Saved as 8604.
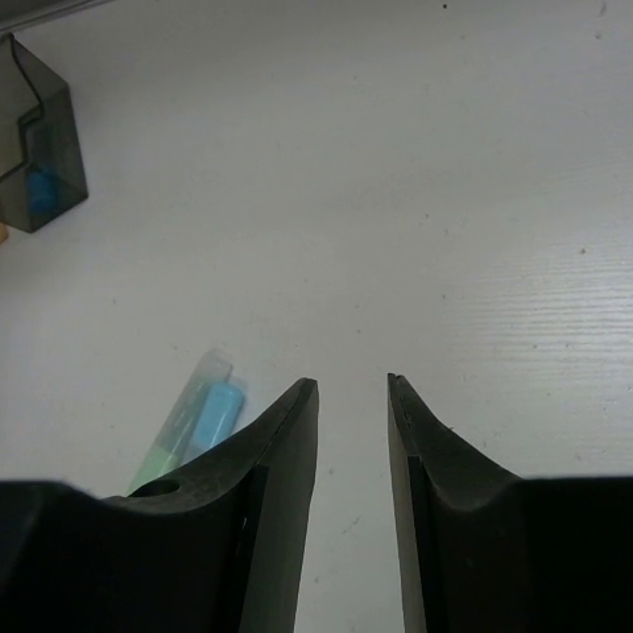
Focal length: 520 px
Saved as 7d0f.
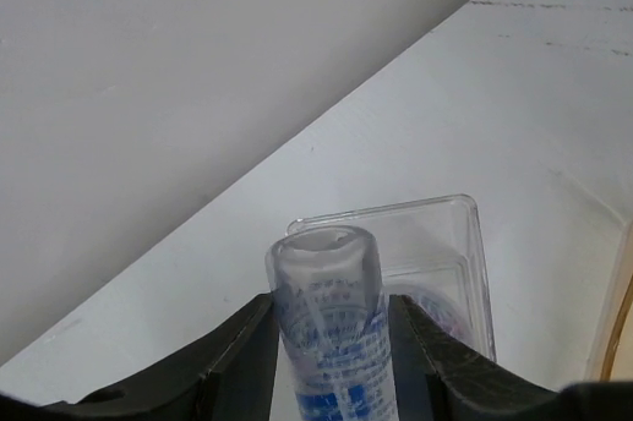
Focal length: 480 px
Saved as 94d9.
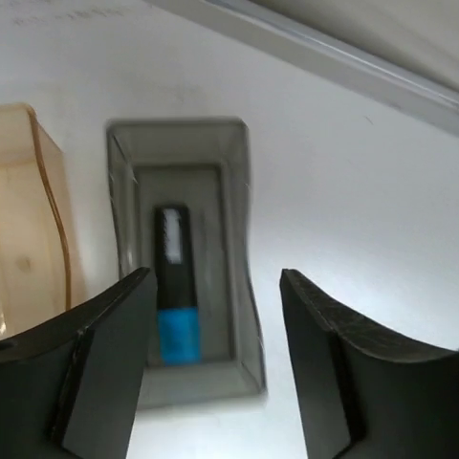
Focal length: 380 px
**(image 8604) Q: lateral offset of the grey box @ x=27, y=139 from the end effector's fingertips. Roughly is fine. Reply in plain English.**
The side-to-side move that centers the gripper on the grey box @ x=27, y=139 is 28 cm left.

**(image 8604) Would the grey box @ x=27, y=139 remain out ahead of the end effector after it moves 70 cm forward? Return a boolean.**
False

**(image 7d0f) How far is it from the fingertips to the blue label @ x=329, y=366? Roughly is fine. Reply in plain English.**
Straight-line range from the fingertips to the blue label @ x=329, y=366: 2 cm.

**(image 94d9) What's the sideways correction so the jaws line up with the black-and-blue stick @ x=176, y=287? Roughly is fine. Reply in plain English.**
Seen from the wrist camera, the black-and-blue stick @ x=176, y=287 is offset from the fingertips by 3 cm left.

